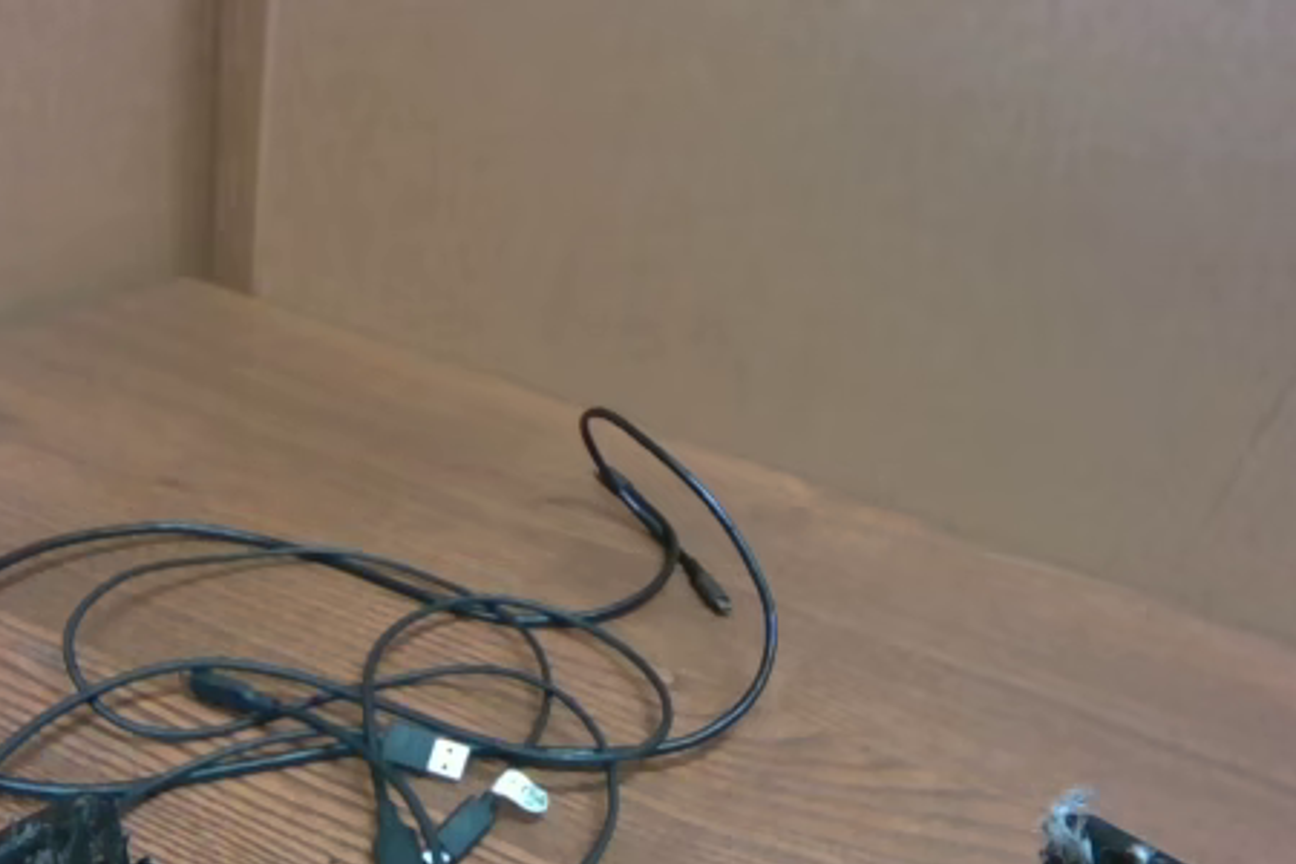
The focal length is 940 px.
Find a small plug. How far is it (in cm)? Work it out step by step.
Location: (416, 750)
Edges: (383, 737), (465, 764)
Size in the image = √((465 - 383)² + (764 - 737)²) = 86 px
Physical size ≈ 3.1 cm
Distance from the camera = focal length · physical size / size in the image = 940 · 3.1 / 86 = 33.9 cm
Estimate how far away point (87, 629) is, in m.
0.36
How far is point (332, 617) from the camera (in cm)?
40.0
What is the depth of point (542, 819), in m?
0.33
